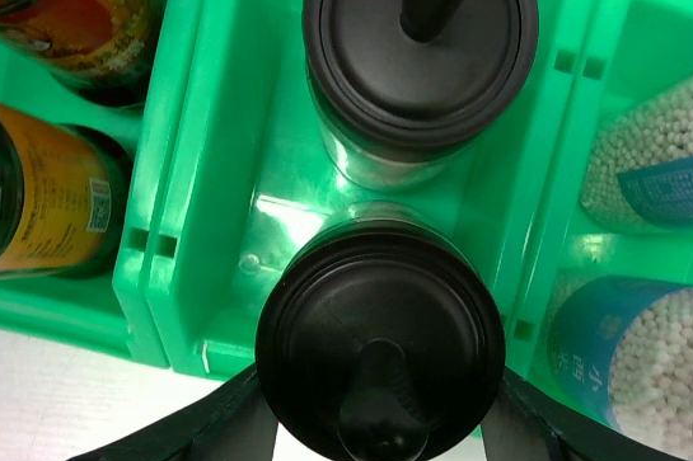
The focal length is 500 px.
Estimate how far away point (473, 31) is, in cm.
12.2
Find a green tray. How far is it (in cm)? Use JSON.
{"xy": [101, 315], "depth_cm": 19.5}
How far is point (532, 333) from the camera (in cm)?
17.1
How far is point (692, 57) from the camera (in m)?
0.182
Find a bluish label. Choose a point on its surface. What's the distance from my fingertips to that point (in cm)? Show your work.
Where the fingertips would meet: at (378, 371), depth ≈ 14.9 cm
Bluish label: at (593, 319), depth ≈ 17.9 cm
Forward = object depth - fingertip depth = 17.9 - 14.9 = 3.0 cm
Right of the fingertips ≈ 7.7 cm
Down from the fingertips ≈ -1.4 cm
Total distance = √(forward² + right² + down²) = √(3.0² + 7.7² + (-1.4)²) = 8.4 cm
